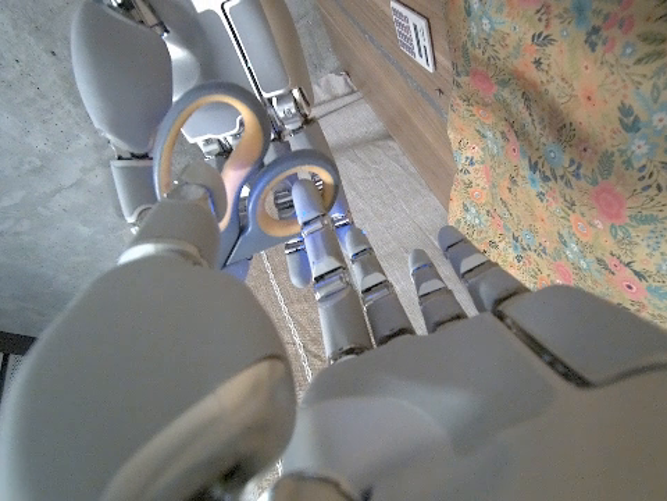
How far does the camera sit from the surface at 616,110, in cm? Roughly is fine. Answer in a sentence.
Seen from the camera, the surface at 616,110 lies at a depth of 13 centimetres.
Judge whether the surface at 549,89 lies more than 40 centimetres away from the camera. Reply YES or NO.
NO
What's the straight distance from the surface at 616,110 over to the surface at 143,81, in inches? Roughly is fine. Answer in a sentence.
A straight line from the surface at 616,110 to the surface at 143,81 would be 9 inches long.
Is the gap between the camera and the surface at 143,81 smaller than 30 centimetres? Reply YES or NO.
YES
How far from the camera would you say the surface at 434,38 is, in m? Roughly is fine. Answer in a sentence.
The surface at 434,38 is at a depth of 0.34 metres.
